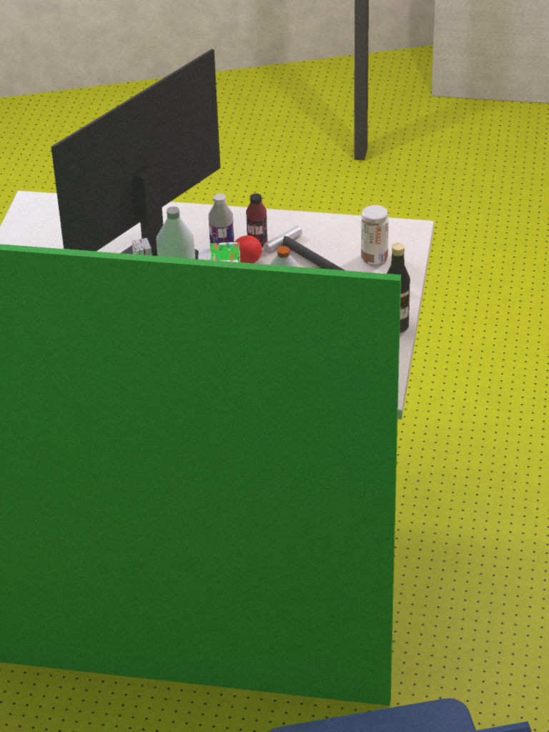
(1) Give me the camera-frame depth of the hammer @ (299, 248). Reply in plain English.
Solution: Somewhere near 4.48 meters.
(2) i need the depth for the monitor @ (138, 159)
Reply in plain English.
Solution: I'd estimate 4.27 meters.
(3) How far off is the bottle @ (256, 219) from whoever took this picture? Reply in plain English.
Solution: 4.46 meters.
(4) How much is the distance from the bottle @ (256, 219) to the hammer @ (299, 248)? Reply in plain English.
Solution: 0.13 meters
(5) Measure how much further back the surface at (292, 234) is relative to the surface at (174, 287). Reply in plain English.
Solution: Close to 0.91 meters.
